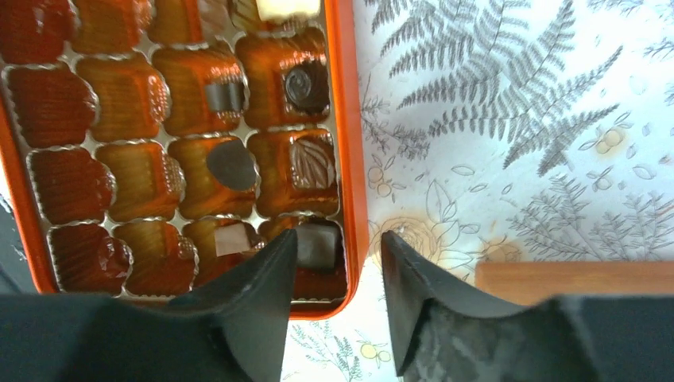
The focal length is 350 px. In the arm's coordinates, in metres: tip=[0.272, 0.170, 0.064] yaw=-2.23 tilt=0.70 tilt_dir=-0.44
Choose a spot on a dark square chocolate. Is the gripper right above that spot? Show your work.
Dark square chocolate: pixel (317, 243)
Spot straight below the gripper: (341, 232)
Offset right in the image ≈ -0.021 m
Offset up in the image ≈ -0.017 m
Image right, in the arm's axes = (cos(yaw), sin(yaw)) = (cos(-2.23), sin(-2.23)) = (-0.612, -0.790)
Image up, in the arm's axes = (-sin(yaw), cos(yaw)) = (0.790, -0.612)
Move = offset right * image right + offset up * image up = -0.021 * (-0.612, -0.790) + (-0.017) * (0.790, -0.612) = (-0.001, 0.027) m
Goal = tip + move = (0.272, 0.170) + (-0.001, 0.027) = (0.271, 0.197) m
Distance to move = sqrt((-0.001)^2 + 0.027^2) = 0.027 m
Lined up (within 0.02 m)? 0.027 >= 0.02, so no
